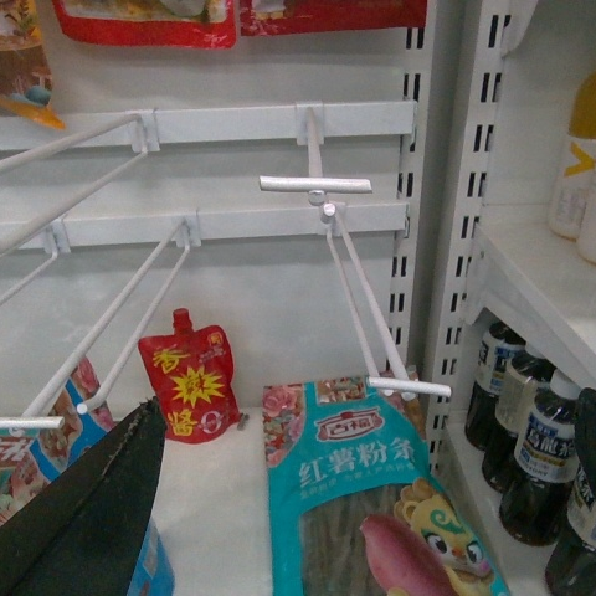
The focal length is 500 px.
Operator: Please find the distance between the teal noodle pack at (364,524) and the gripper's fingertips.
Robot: ~393 millimeters
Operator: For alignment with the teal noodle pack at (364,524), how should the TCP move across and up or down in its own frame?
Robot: 33 millimeters to the right; 327 millimeters down
